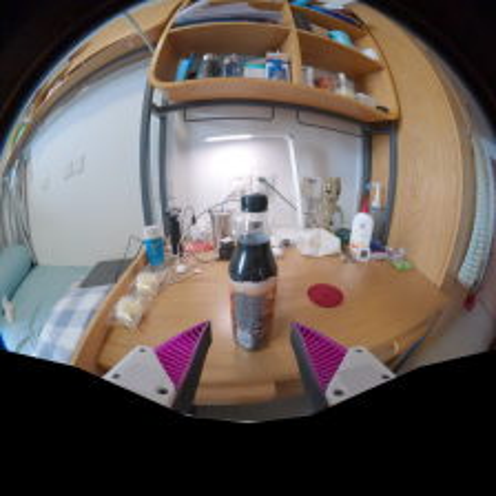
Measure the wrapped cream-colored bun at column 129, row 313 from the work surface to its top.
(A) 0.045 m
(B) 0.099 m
(A)
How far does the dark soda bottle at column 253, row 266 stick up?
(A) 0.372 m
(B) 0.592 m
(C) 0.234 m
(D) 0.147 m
(C)
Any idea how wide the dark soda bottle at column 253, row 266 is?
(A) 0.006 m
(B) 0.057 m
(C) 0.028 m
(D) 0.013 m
(B)
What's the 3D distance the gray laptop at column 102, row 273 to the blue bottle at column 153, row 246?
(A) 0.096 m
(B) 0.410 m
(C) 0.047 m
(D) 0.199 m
(B)
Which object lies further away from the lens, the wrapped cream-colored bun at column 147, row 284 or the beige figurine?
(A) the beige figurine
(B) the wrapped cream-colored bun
(A)
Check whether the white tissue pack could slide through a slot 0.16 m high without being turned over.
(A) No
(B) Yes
(B)
